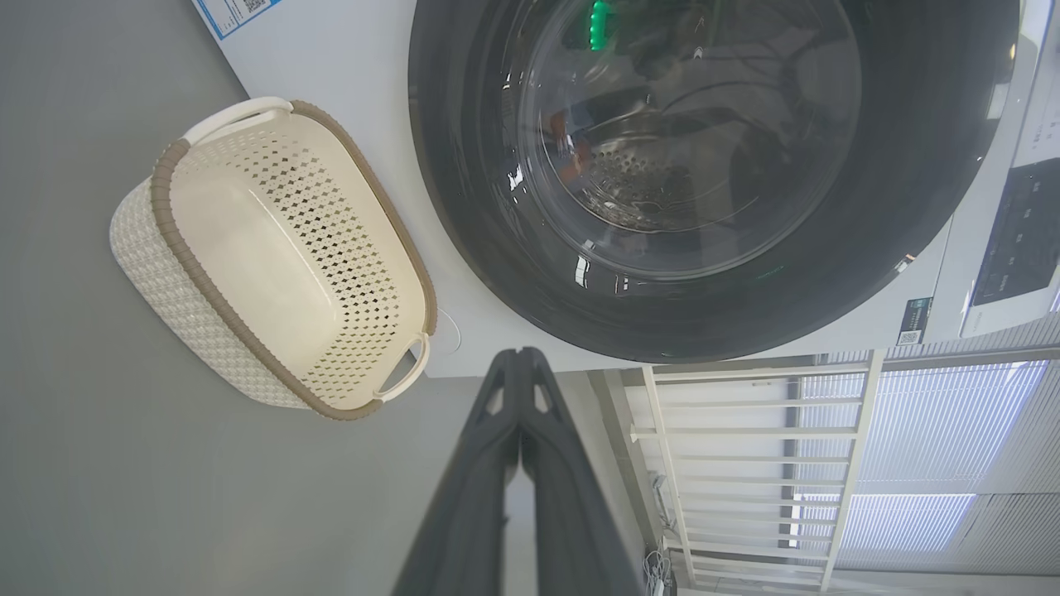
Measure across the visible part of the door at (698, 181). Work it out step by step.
Real size ≈ 43.9 cm
Opposite edges: (424, 181), (970, 181)
Apparent size = 970 - 424 = 546 px
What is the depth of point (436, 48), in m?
0.33
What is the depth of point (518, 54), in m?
0.34
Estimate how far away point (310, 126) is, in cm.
37.9
